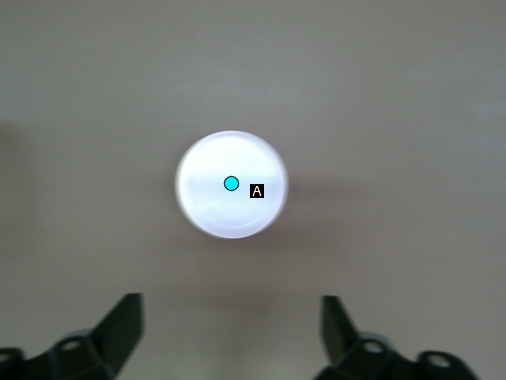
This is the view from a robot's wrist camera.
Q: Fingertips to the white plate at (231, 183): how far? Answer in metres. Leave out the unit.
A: 0.372
